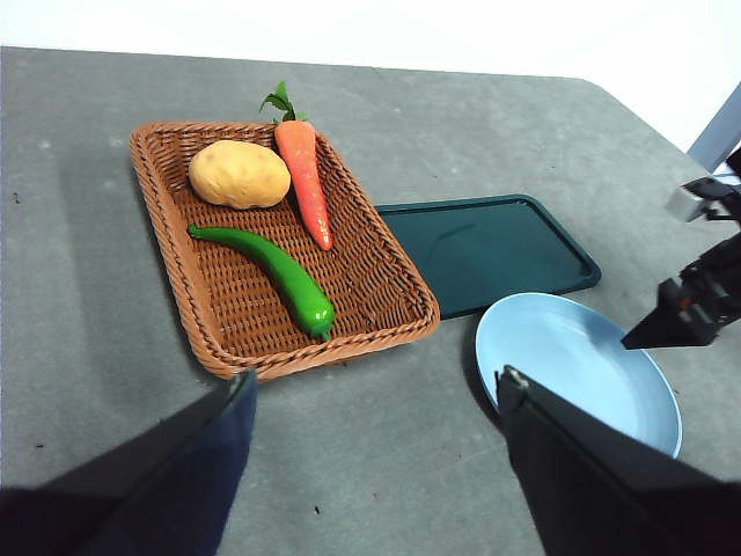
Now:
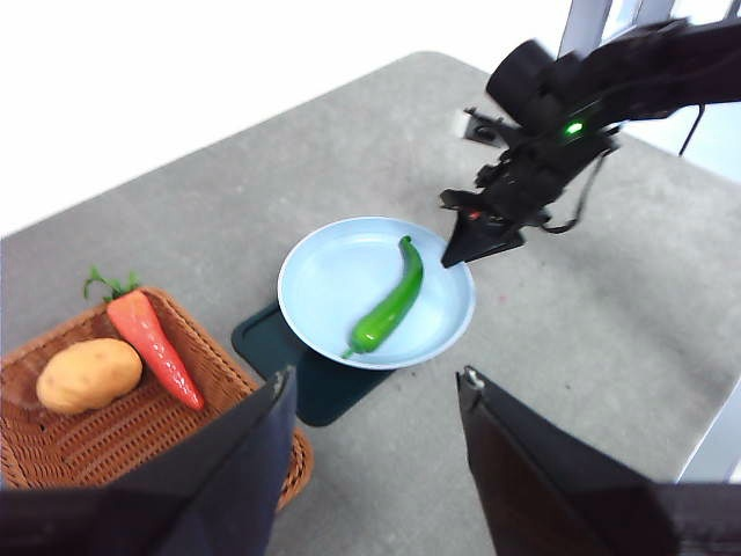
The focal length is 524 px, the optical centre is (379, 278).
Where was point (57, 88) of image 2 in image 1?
out of view
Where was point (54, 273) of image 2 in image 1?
[216, 100]
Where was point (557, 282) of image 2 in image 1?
hidden
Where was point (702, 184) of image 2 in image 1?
out of view
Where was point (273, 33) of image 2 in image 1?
out of view
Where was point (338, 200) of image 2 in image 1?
[485, 155]
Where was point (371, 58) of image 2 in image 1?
[541, 63]
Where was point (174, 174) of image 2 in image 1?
[341, 75]
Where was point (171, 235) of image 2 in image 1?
[327, 117]
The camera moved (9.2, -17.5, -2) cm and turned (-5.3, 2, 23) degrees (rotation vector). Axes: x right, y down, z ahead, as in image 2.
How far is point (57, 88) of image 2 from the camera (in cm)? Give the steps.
Same point in image 1: out of view, so can't triangulate
Depth by eye ≈ 65.0 cm
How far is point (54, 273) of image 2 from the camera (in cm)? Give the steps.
Same point in image 1: (216, 100)
Lens distortion: small
Without the rotation = (216, 100) rotated by (5.3, -2, -23) degrees = (122, 129)
Disparity in y = 129 − 273 = -144 px
Pixels from centre = 129 − 278 = -149 px
Depth = (focal length × move down − pixels from centre × move ahead) / disparity = (524 × (-17.5) − (-149) × (-2)) / (-144) = (-9170 − 298) / (-144) = -9468 / (-144) = 65.8 cm
